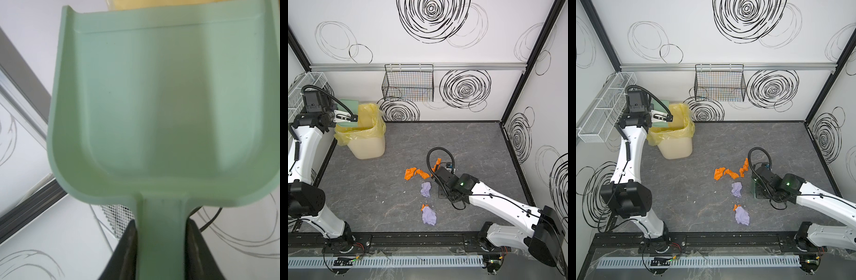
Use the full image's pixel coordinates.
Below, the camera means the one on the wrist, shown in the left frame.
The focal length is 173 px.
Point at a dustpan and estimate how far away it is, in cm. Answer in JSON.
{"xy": [168, 99], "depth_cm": 12.6}
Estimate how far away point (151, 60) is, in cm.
13.0
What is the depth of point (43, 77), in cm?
30.8
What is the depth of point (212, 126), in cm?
12.0
